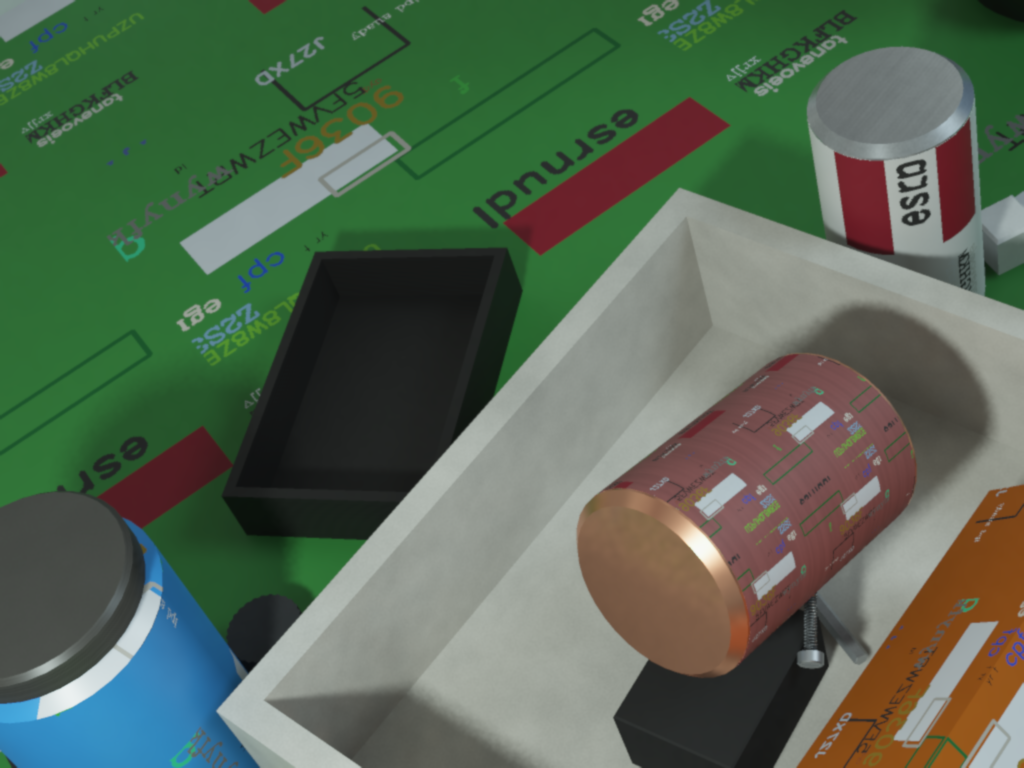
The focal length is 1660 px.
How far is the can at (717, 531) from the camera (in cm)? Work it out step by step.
True size ≈ 12.6 cm
Endpoints: (613, 628), (875, 387)
Size in pixels = √((875 − 613)² + (628 − 387)²) = 356 px
Distance from the camera = focal length × true size ÷ size in pixels = 1660 × 12.6 ÷ 356 = 58.8 cm
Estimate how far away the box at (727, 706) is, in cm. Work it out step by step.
True size ≈ 8.2 cm
Endpoints: (623, 742), (823, 675)
Size in pixels = √((823 − 623)² + (742 − 675)²) = 211 px
Distance from the camera = focal length × true size ÷ size in pixels = 1660 × 8.2 ÷ 211 = 64.5 cm
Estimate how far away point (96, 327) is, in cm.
88.3
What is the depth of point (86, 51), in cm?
105.5
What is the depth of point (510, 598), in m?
0.701
